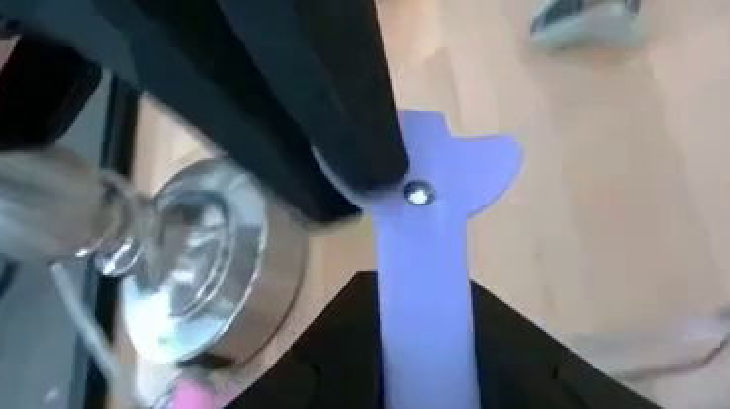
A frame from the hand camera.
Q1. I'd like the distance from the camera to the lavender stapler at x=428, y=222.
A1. The camera is separated from the lavender stapler at x=428, y=222 by 0.093 m.

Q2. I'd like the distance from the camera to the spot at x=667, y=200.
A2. The camera is separated from the spot at x=667, y=200 by 0.264 m.

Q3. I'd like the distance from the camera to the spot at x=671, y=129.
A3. The camera is separated from the spot at x=671, y=129 by 0.272 m.

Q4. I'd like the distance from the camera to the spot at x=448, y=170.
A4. The camera is separated from the spot at x=448, y=170 by 0.099 m.

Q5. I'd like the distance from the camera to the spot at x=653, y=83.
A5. The camera is separated from the spot at x=653, y=83 by 0.283 m.

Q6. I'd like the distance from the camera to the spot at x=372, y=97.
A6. The camera is separated from the spot at x=372, y=97 by 0.095 m.

